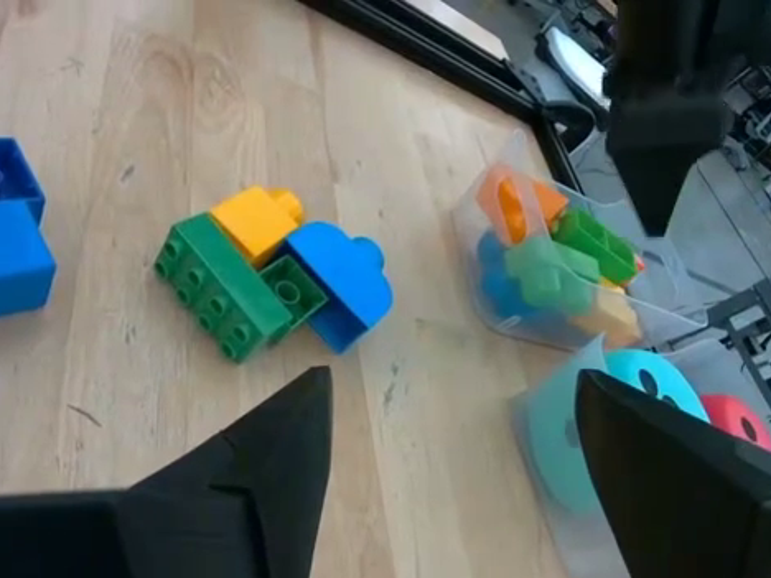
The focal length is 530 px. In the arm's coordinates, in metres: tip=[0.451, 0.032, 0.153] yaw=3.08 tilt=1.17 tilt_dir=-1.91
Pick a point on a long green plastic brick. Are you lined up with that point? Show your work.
Long green plastic brick: pixel (236, 307)
Going straight down, the gripper lands at: (225, 566)
Offset right in the image ~ -0.030 m (measured in the arm's xy plane; from this camera angle, the point appears right of the landing spot)
Offset up in the image ~ 0.091 m
Image right, in the arm's axes = (cos(yaw), sin(yaw)) = (cos(3.08), sin(3.08)) = (-0.998, 0.062)
Image up, in the arm's axes = (-sin(yaw), cos(yaw)) = (-0.062, -0.998)
Move = offset right * image right + offset up * image up = -0.030 * (-0.998, 0.062) + 0.091 * (-0.062, -0.998) = (0.024, -0.093) m
Goal = tip + move = (0.451, 0.032) + (0.024, -0.093) = (0.475, -0.061) m
Length of the move = sqrt(0.024**2 + (-0.093)**2) = 0.096 m
Lined up (within 0.02 m)? 0.096 >= 0.02, so no
